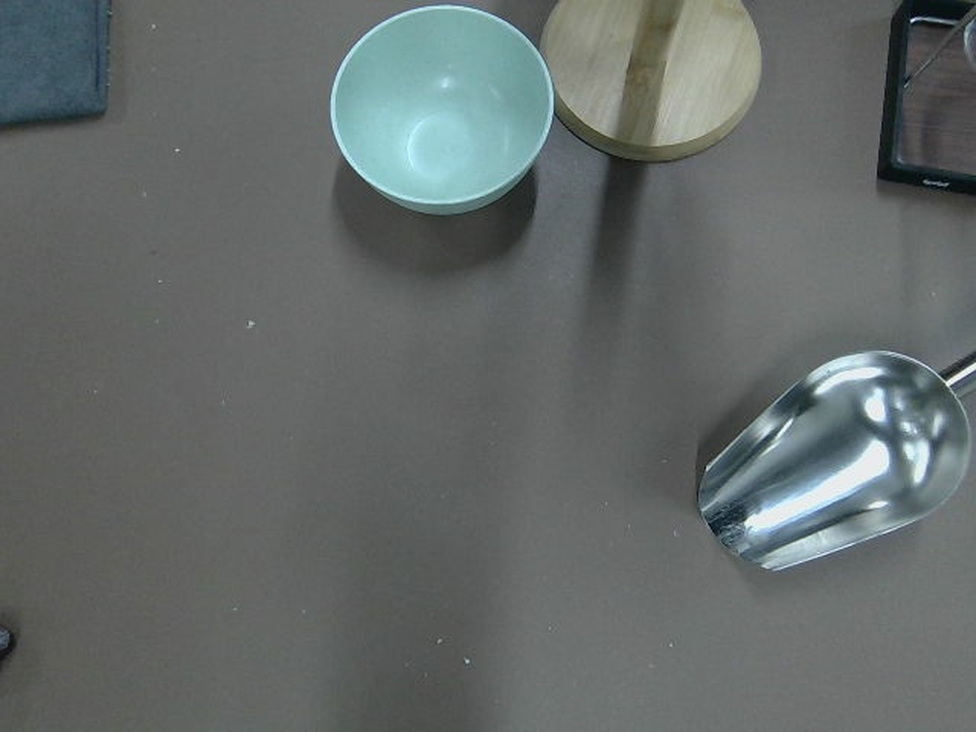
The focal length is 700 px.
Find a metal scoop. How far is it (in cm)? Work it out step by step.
Location: (859, 450)
Opposite edges: (815, 371), (875, 536)
Apparent size = sqrt((875 - 815)^2 + (536 - 371)^2) = 176 px
Physical size: about 9.6 cm
Depth = focal length * physical size / apparent size = 700 * 9.6 / 176 = 38.2 cm
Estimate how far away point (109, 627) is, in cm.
41.8
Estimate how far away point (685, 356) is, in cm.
44.4
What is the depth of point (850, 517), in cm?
39.5
